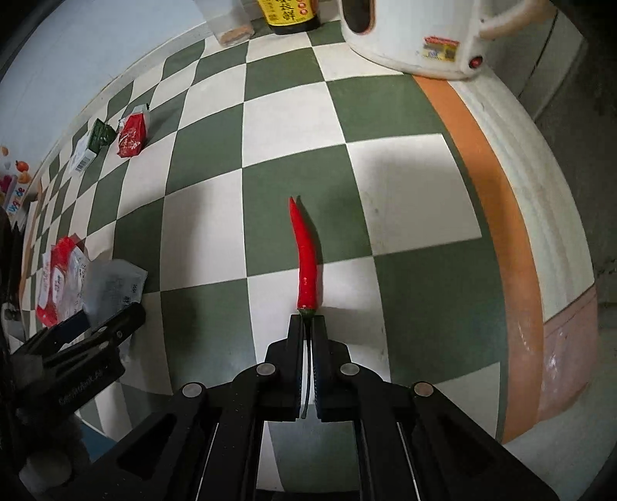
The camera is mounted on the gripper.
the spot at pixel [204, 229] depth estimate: 0.156 metres
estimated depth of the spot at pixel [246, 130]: 0.169 metres
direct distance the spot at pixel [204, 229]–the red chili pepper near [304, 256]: 0.075 metres
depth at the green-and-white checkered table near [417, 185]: 0.134 metres
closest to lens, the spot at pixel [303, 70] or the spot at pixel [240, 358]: the spot at pixel [240, 358]
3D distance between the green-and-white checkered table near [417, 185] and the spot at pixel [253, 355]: 0.144 metres
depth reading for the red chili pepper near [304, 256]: 0.135 metres
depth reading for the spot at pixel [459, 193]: 0.127 metres
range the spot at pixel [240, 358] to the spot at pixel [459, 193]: 0.172 metres
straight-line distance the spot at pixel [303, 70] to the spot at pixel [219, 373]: 0.262 metres
